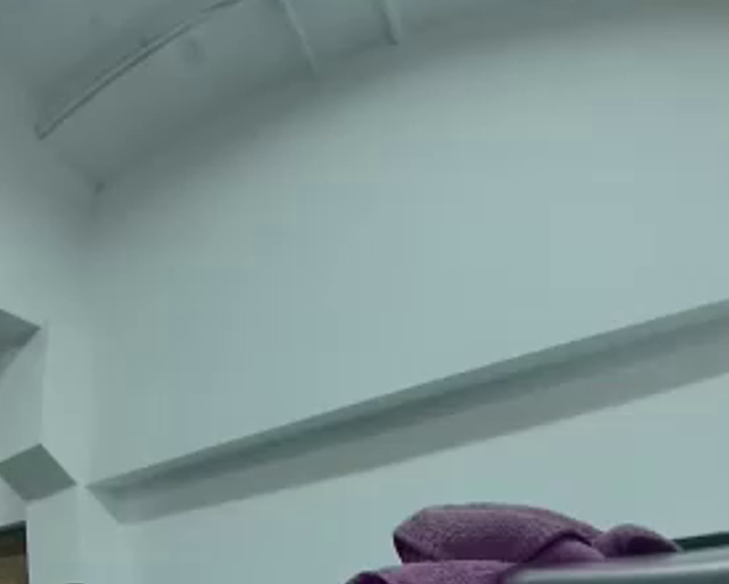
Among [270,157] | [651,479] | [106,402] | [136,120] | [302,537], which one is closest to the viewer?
[651,479]

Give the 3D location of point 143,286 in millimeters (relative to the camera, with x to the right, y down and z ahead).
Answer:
(-853, -60, 1470)

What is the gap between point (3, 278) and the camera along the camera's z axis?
1298 mm

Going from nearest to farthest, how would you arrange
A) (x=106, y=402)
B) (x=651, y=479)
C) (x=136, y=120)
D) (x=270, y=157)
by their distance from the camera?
(x=651, y=479) → (x=106, y=402) → (x=270, y=157) → (x=136, y=120)

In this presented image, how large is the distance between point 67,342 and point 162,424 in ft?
2.13

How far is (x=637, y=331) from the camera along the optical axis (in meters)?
0.90

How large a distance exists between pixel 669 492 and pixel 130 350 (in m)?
1.75

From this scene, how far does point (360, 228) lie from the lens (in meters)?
1.25

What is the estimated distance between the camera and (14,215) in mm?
1454

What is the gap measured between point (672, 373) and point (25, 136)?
2733 millimetres

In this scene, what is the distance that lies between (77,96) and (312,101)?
43.39 inches

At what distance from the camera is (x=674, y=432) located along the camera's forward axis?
0.83 metres

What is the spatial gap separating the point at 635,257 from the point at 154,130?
2.11 m

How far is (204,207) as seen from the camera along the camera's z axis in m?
1.55

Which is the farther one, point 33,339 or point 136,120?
point 136,120

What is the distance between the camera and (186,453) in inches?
42.42

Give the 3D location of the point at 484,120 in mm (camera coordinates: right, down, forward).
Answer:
(385, -573, 1325)

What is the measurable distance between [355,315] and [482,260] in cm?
37.1

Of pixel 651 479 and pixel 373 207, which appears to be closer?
pixel 651 479

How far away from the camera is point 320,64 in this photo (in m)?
1.78

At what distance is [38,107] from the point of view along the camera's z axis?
164.4cm

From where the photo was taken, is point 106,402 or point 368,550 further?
point 106,402

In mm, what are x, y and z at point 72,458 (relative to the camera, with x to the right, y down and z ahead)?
(-1088, 542, 1163)
